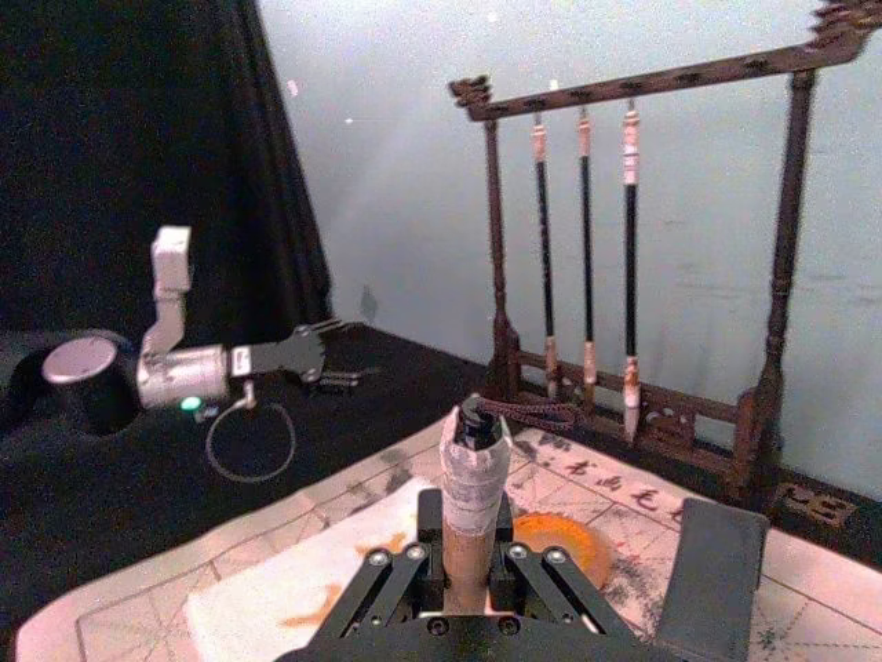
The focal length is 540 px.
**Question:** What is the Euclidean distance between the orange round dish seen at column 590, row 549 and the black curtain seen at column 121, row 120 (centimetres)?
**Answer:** ~99.0 cm

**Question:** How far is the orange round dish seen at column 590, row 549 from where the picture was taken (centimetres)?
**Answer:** The depth is 40.4 cm.

